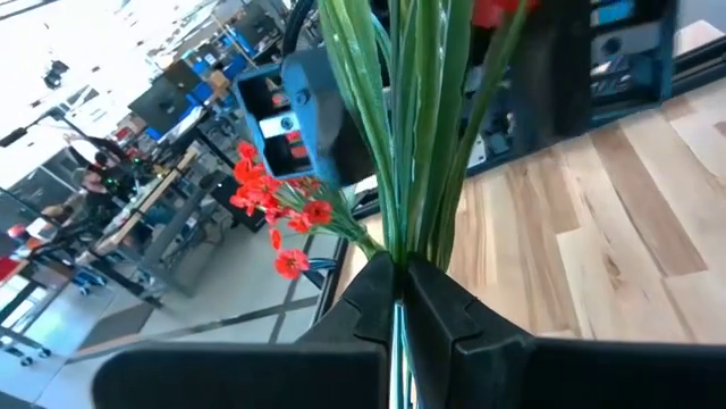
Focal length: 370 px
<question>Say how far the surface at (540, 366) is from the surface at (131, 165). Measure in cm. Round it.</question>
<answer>430</answer>
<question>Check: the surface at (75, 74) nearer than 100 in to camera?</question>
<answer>no</answer>
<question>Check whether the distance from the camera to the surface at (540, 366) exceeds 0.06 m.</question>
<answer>no</answer>
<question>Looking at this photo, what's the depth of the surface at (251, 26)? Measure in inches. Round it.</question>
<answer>200</answer>
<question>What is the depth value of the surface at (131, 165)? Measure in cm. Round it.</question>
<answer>362</answer>
